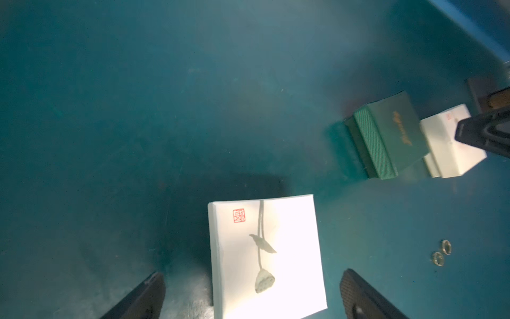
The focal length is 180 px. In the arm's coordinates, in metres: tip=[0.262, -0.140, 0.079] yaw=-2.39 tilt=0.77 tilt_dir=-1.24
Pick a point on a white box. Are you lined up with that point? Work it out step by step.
White box: pixel (268, 282)
Where the gripper would land if it went straight down: (236, 256)
Offset right in the picture ≈ 0.024 m
Offset up in the picture ≈ -0.018 m
Picture right, in the arm's axes = (cos(yaw), sin(yaw)) = (cos(-2.39), sin(-2.39)) = (-0.731, -0.683)
Picture up, in the arm's axes = (-sin(yaw), cos(yaw)) = (0.683, -0.731)
Move = offset right × picture right + offset up × picture up = 0.024 × (-0.731, -0.683) + (-0.018) × (0.683, -0.731) = (-0.030, -0.003) m
Goal = tip + move = (0.262, -0.140) + (-0.030, -0.003) = (0.232, -0.143) m
Length of the move = √((-0.030)² + (-0.003)²) = 0.030 m
Lined up (within 0.02 m)? 0.030 ≥ 0.02, so no
